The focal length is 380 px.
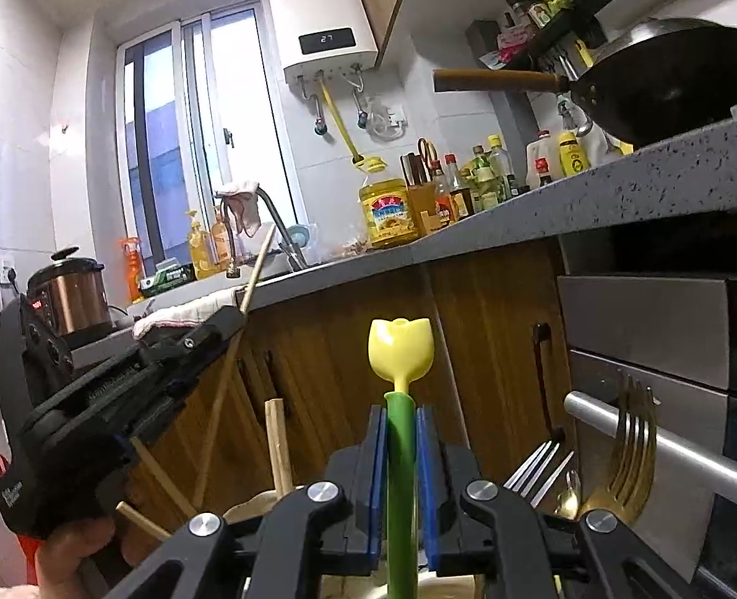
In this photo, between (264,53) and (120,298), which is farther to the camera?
(264,53)

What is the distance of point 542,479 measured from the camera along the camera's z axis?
12.7 centimetres

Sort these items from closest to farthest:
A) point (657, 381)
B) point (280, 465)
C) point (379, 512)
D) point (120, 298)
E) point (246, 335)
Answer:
point (379, 512), point (280, 465), point (657, 381), point (246, 335), point (120, 298)

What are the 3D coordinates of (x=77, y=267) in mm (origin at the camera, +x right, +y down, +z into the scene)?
(-835, -106, 850)

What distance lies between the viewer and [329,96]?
1.271 m

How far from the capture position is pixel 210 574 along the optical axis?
52 millimetres

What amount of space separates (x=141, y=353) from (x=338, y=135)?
1.329 meters

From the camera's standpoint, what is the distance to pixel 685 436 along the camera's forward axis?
0.197m

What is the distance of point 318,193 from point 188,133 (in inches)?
27.32

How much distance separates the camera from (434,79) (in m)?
0.412

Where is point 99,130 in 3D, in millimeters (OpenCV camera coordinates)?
(-1149, -733, 1201)

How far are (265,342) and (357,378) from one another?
215 mm

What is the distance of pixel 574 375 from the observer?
0.346 meters

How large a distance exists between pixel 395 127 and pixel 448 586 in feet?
4.730

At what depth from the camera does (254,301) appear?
2.465 feet

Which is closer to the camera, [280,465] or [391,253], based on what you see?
[280,465]

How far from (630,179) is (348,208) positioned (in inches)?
46.82

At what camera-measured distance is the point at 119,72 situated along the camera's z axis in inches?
51.84

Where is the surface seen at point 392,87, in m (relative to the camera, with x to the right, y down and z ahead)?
(0.079, -0.833, 1.324)

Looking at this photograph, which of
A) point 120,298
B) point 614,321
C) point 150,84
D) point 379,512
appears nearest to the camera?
point 379,512

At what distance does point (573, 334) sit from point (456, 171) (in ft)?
2.584

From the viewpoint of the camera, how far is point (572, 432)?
37.2 centimetres

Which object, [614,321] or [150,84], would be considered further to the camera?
[150,84]
